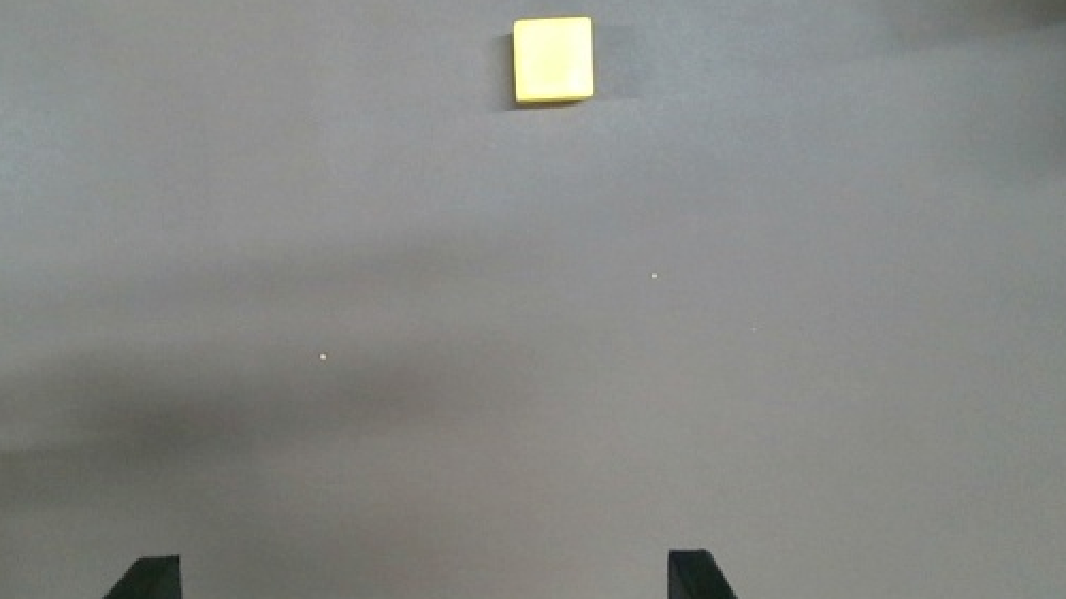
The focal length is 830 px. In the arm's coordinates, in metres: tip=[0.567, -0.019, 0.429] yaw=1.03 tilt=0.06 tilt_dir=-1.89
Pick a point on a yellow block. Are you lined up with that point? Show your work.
Yellow block: pixel (553, 50)
Going straight down, the gripper lands at: (493, 275)
Gap right in the picture ≈ 0.041 m
Gap up in the picture ≈ 0.148 m
Picture right, in the arm's axes = (cos(yaw), sin(yaw)) = (cos(1.03), sin(1.03)) = (0.515, 0.857)
Picture up, in the arm's axes = (-sin(yaw), cos(yaw)) = (-0.857, 0.515)
Move = gap right × picture right + gap up × picture up = 0.041 × (0.515, 0.857) + 0.148 × (-0.857, 0.515) = (-0.106, 0.111) m
New position = tip + move = (0.567, -0.019) + (-0.106, 0.111) = (0.461, 0.092) m
Distance to move = √((-0.106)² + 0.111²) = 0.153 m
Lined up (within 0.02 m)? 0.153 ≥ 0.02, so no
